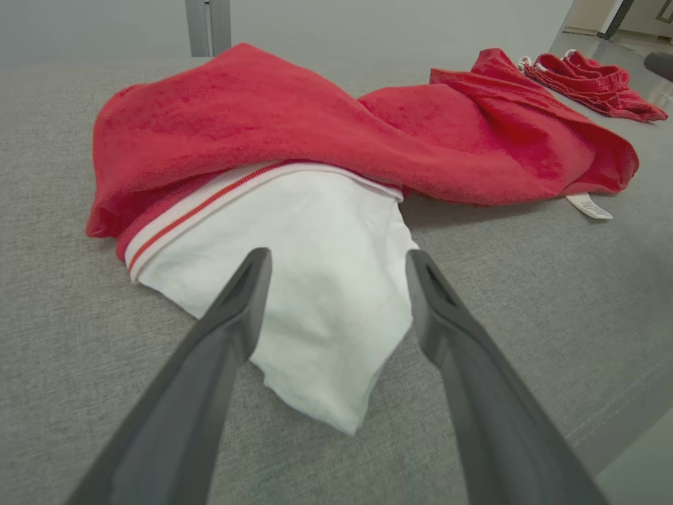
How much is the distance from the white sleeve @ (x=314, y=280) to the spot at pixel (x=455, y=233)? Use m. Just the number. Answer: 0.123
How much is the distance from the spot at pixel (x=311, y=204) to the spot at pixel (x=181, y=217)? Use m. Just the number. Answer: 0.058
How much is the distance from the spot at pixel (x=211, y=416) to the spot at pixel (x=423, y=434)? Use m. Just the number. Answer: 0.113
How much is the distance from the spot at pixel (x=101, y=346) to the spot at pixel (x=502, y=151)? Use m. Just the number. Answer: 0.286
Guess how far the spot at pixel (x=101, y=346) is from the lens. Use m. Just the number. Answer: 0.138
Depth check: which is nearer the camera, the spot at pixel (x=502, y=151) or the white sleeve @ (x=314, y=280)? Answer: white sleeve @ (x=314, y=280)
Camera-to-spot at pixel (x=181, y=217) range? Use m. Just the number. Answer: 0.149
